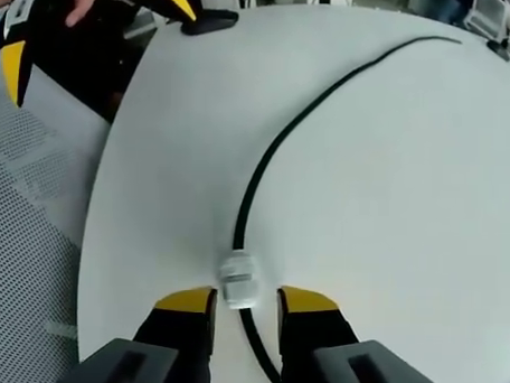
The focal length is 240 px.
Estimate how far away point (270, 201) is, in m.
0.160
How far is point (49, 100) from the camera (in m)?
0.196
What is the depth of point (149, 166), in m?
0.193
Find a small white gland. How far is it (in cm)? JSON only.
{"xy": [241, 282], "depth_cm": 11.4}
